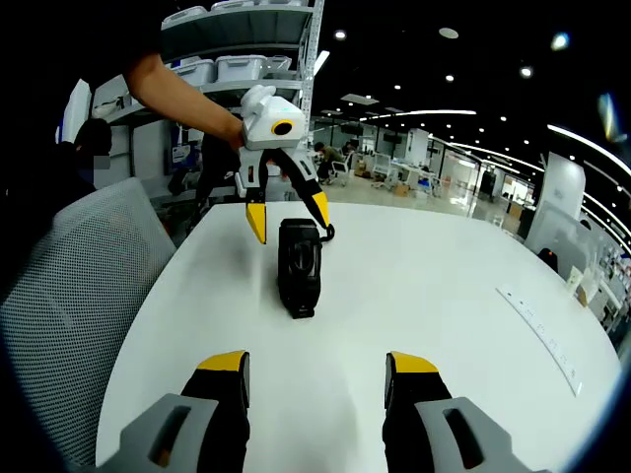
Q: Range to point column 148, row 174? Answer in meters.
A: Somewhere near 1.608 meters.
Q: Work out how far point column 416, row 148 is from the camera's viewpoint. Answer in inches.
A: About 182.9 inches from the camera.
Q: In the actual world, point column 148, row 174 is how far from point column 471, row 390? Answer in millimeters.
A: The distance is about 2681 millimeters.
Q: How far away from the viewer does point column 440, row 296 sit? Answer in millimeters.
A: About 266 millimeters from the camera.
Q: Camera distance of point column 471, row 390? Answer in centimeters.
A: The depth is 13.1 centimeters.
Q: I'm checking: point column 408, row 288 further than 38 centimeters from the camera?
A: nope
